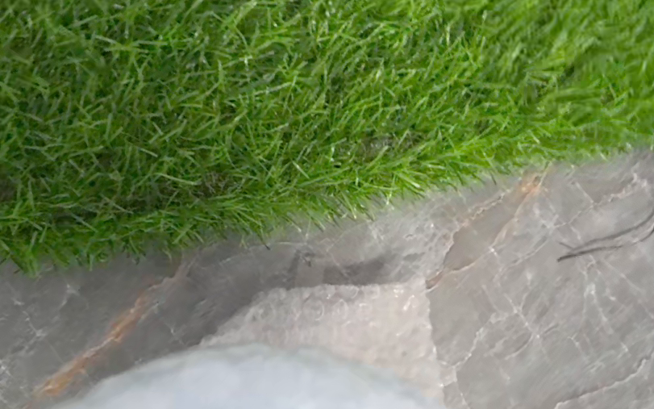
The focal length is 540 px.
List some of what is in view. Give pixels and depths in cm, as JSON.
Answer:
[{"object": "green grass mat", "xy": [295, 11], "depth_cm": 21.9}]

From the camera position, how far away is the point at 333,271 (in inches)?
9.78

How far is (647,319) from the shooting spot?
10.56 inches

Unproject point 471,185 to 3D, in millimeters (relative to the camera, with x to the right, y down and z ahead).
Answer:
(69, -8, 264)

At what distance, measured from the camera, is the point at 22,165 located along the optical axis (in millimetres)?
188

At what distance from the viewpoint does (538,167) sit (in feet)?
0.885

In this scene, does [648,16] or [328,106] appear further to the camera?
[648,16]

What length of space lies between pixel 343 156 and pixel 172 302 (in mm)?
97

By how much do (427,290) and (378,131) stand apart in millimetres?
77

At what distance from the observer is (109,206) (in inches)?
7.79

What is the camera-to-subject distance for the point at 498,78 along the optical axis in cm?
23.0

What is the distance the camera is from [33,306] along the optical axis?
0.228m

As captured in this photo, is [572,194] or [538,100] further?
[572,194]

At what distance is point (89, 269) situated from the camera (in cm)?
23.3

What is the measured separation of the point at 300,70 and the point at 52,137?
3.67 inches

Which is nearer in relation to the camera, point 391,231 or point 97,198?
point 97,198

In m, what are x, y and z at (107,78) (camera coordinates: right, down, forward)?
(-0.078, -0.041, 0.198)

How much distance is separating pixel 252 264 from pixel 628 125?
0.178m
